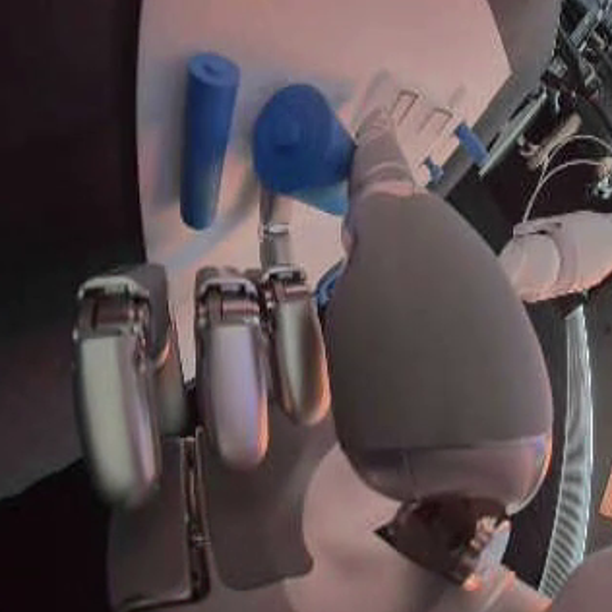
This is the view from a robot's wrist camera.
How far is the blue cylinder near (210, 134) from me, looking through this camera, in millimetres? 61 mm
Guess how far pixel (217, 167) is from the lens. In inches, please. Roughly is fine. 3 in
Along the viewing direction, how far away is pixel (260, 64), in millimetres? 69 mm
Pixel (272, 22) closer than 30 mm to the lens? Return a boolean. false
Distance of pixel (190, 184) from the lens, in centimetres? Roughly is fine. 7 cm
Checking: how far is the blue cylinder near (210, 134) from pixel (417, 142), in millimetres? 142 mm
